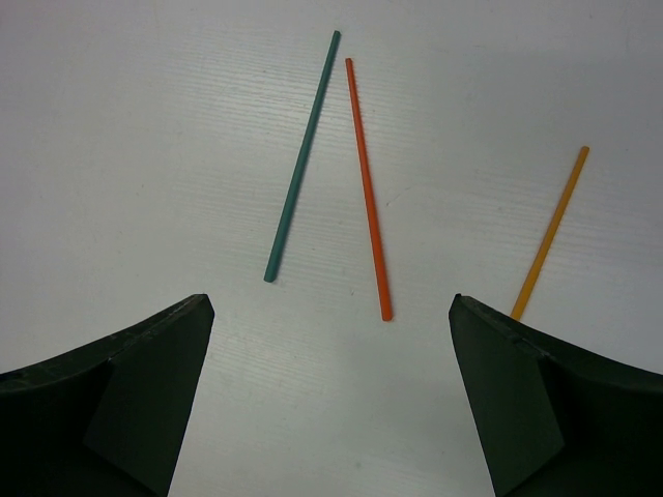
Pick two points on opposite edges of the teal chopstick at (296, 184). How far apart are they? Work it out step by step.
True size ≈ 18.8 cm
Edge pixels: (269, 282), (339, 31)
Size in the image = sqrt((339 - 269)^2 + (282 - 31)^2) = 261 px
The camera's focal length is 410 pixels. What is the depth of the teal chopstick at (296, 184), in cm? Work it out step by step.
Distance = focal length * true size / size in the image = 410 * 18.8 / 261 = 29.5 cm
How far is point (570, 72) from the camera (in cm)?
25.6
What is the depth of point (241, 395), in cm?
32.3
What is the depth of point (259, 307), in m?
0.315
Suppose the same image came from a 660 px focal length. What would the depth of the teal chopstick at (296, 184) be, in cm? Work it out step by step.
Distance = focal length * true size / size in the image = 660 * 18.8 / 261 = 47.5 cm
